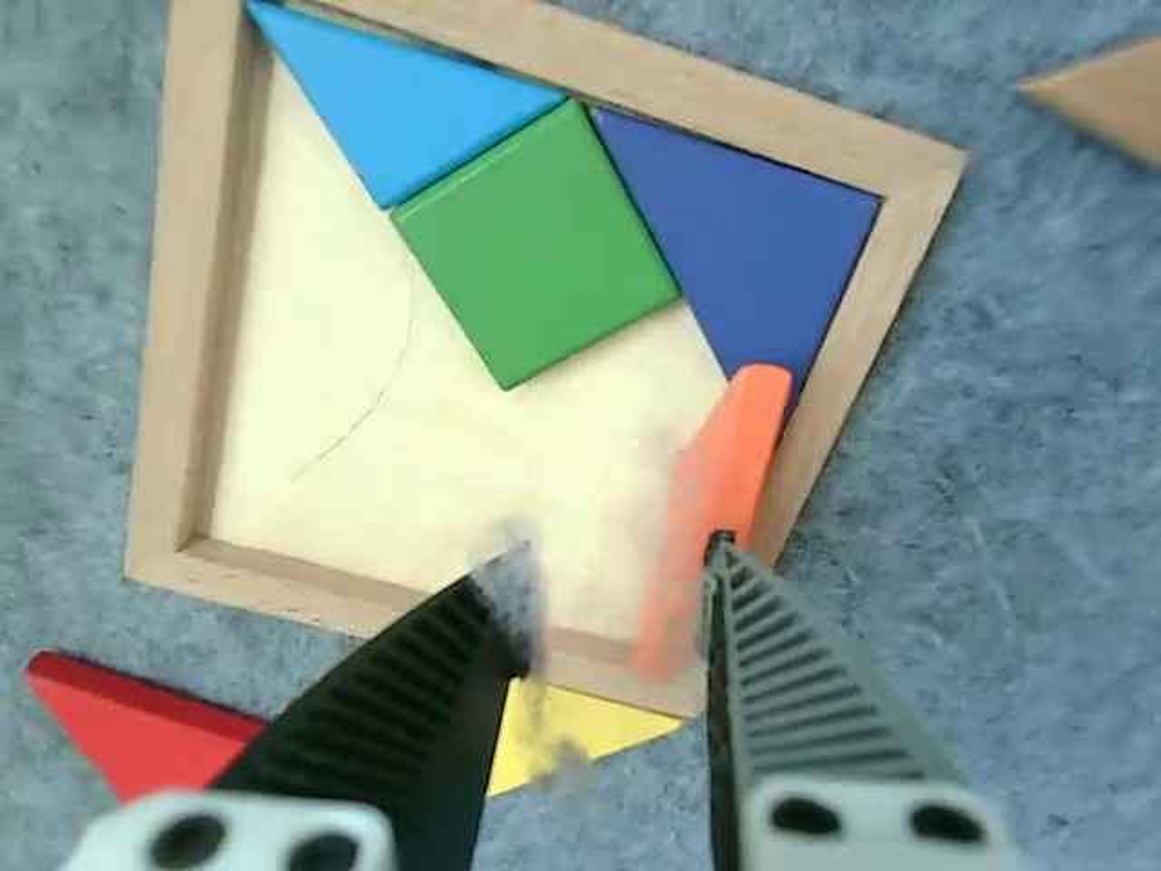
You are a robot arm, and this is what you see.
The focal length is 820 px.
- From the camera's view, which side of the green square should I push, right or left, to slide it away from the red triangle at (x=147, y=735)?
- Left
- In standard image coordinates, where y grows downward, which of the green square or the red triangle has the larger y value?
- The red triangle
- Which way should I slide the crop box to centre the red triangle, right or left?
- Left
